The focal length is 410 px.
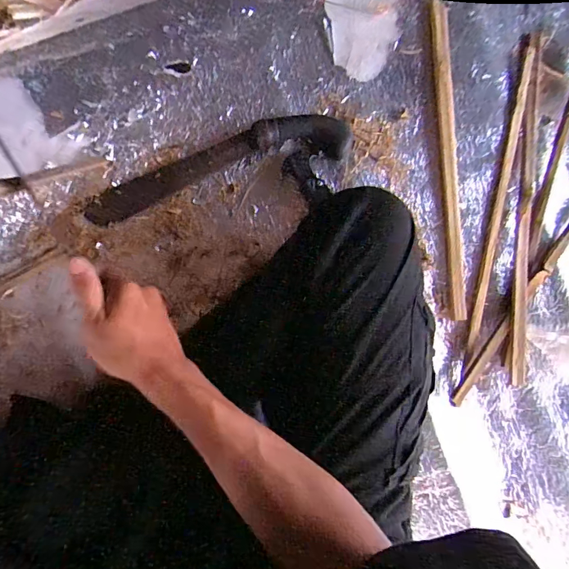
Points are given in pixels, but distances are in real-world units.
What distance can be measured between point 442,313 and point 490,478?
24.8cm

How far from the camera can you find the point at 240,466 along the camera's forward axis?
0.357 m

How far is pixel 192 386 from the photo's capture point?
0.363 m

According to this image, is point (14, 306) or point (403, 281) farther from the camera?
point (14, 306)

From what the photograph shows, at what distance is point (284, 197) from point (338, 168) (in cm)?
8.7

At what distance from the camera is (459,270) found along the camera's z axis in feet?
1.933

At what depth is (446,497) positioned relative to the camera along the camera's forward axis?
1.858ft

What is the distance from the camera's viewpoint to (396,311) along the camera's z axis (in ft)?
1.435

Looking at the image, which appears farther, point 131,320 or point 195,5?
point 195,5

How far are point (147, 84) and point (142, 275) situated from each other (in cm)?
25.7

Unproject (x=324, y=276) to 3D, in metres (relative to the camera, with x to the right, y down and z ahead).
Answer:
(0.046, -0.009, 0.471)

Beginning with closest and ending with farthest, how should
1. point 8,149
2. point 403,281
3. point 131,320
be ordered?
point 131,320, point 403,281, point 8,149

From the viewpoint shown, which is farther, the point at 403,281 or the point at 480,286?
the point at 480,286

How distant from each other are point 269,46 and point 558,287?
53.2 cm

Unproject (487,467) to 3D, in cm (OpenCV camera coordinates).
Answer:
(29.4, 26.5, 59.4)

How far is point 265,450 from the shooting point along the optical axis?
1.183 ft

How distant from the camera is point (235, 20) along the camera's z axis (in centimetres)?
57.4

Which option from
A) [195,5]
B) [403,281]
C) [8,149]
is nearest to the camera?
[403,281]

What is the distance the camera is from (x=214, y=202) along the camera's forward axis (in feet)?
1.850

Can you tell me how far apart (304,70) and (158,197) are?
27.3cm

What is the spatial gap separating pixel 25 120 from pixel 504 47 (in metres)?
0.672

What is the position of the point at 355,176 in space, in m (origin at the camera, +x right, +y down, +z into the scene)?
(0.100, -0.152, 0.580)

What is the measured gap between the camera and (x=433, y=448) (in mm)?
565
